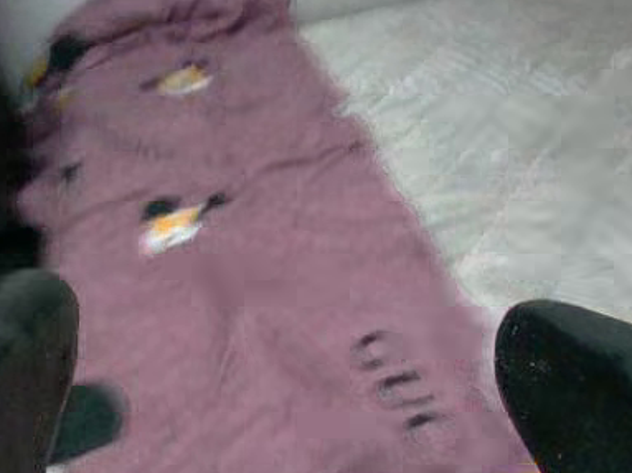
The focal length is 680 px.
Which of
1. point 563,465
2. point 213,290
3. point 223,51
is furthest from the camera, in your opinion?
point 223,51

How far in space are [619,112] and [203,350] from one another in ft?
2.112

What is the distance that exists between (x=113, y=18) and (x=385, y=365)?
36.81 inches

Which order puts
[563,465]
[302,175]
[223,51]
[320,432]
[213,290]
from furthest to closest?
[223,51] > [302,175] > [213,290] > [320,432] > [563,465]

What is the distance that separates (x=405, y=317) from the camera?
0.604 metres

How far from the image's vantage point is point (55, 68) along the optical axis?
1214 mm

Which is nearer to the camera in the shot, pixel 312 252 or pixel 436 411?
pixel 436 411

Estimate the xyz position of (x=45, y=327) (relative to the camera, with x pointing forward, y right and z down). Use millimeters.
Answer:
(83, -35, 12)

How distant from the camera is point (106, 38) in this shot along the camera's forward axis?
1228 millimetres

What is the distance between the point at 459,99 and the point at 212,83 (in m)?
0.390

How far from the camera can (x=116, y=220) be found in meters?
0.814

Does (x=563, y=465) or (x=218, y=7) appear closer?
(x=563, y=465)

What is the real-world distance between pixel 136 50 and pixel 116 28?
0.053 meters

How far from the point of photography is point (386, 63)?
1.162m

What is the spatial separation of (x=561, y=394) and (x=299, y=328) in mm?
527

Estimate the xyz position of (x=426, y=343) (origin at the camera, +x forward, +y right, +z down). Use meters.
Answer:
(0.577, 0.092, 0.092)

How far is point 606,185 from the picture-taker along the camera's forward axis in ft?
2.583

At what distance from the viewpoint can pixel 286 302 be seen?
25.30 inches

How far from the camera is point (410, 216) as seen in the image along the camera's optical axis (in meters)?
0.735

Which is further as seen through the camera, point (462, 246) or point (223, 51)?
point (223, 51)

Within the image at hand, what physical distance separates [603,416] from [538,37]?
1.188 metres

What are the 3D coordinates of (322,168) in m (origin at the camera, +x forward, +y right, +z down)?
(0.847, 0.006, -0.083)

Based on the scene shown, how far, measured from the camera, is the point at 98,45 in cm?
122.6
